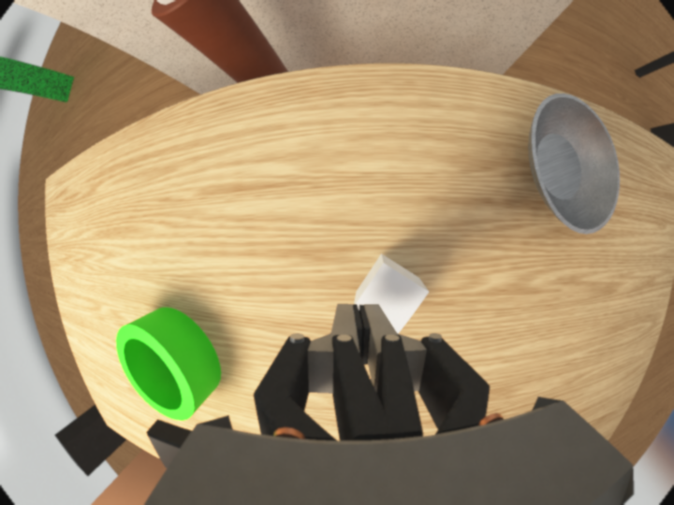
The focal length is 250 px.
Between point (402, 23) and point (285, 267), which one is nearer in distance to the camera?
point (285, 267)

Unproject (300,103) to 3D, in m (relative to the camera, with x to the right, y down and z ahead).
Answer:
(-0.026, -0.107, 0.160)

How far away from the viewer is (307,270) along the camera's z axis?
0.178m

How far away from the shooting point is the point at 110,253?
209 mm

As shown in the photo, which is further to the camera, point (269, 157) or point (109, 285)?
point (109, 285)

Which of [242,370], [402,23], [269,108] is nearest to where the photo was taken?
[269,108]

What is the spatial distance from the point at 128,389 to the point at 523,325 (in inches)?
19.21

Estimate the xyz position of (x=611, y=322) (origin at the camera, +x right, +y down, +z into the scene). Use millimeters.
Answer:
(286, 73, 145)

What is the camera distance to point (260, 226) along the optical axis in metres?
0.178

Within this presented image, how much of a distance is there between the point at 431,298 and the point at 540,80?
1194 mm

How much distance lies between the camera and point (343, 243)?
0.171 m

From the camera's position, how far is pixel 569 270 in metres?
0.149

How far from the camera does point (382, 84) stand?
0.492ft

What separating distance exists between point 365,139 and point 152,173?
19.3 centimetres

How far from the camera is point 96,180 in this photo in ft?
0.652

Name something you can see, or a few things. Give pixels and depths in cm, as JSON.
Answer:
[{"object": "bowl", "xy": [574, 163], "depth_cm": 13.1}, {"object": "cube", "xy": [392, 291], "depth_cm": 14.0}]

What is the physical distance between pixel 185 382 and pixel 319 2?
2.143 ft

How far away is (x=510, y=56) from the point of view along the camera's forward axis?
441 millimetres
